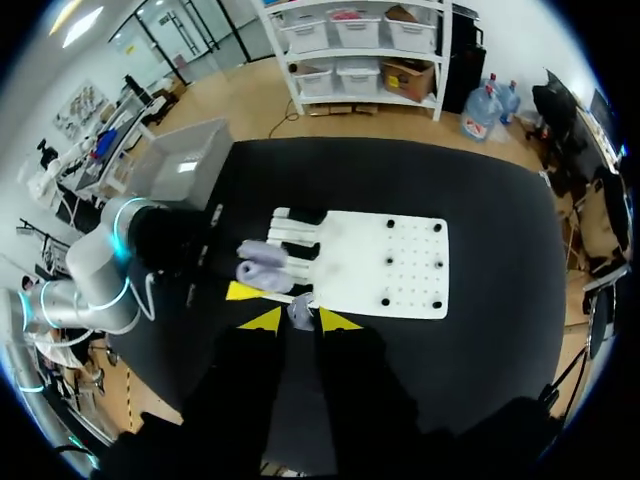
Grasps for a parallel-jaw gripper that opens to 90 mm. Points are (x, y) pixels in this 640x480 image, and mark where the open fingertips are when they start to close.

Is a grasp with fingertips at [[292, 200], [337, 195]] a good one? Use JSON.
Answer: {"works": false, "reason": "misses"}

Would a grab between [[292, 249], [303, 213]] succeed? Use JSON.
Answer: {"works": false, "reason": "blocked"}

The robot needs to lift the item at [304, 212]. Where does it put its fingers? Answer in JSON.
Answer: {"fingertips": [[287, 222], [334, 217]]}

